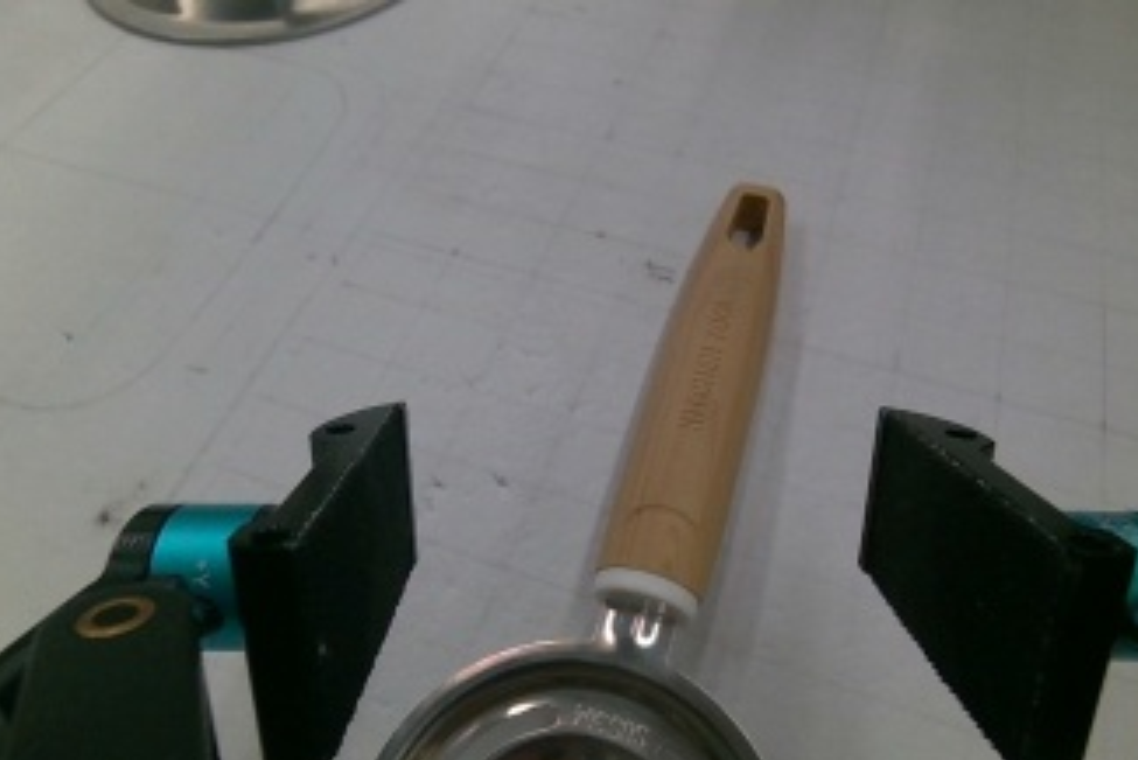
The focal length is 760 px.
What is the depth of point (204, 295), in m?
0.20
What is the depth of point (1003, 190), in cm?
21.8
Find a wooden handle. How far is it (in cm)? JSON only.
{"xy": [667, 516], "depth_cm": 14.5}
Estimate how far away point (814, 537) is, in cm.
16.3
